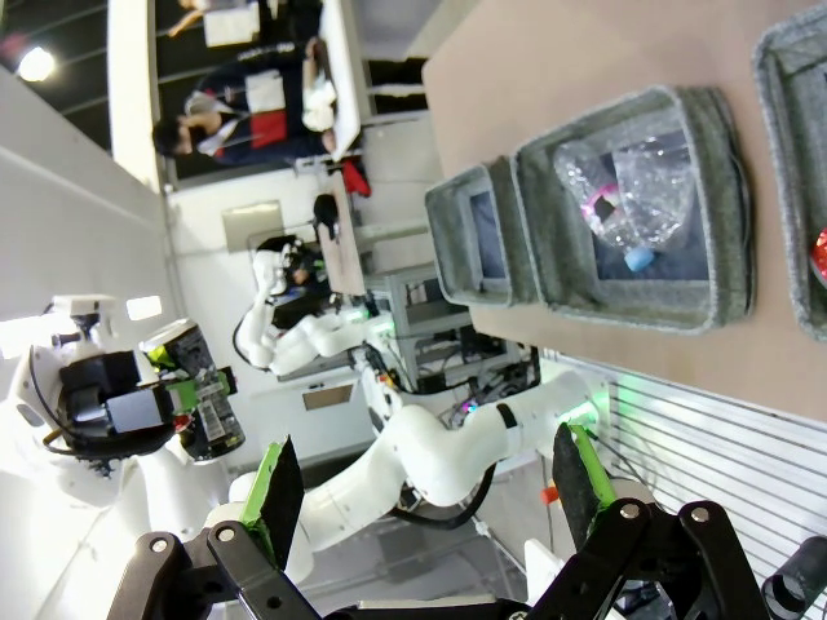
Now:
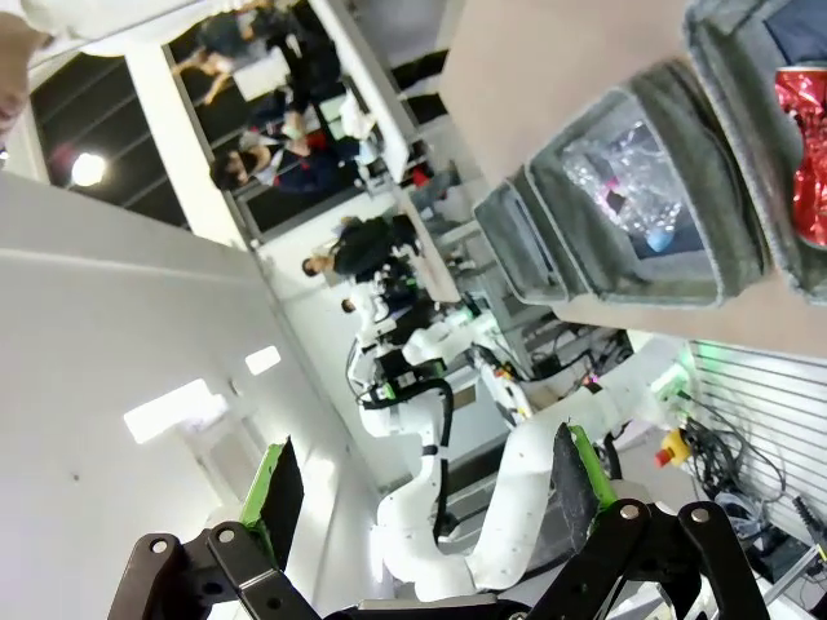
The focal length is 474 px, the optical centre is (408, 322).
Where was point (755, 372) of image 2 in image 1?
[673, 424]
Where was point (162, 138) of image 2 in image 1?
[114, 60]
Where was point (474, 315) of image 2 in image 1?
[371, 315]
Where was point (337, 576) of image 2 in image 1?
hidden
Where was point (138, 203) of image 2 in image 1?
[75, 114]
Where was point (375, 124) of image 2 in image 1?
[334, 96]
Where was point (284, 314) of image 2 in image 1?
[176, 268]
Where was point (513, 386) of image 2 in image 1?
[393, 395]
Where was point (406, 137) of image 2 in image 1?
[361, 117]
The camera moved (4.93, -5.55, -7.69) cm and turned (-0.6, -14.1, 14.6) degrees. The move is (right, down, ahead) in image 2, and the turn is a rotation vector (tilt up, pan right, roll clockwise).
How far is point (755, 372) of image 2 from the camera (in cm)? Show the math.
In image 1: (673, 424)
Lens distortion: too large to triangulate
Depth: about 62.5 cm
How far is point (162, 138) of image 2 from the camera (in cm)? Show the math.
In image 1: (114, 60)
Lens distortion: too large to triangulate
Depth: about 536.3 cm
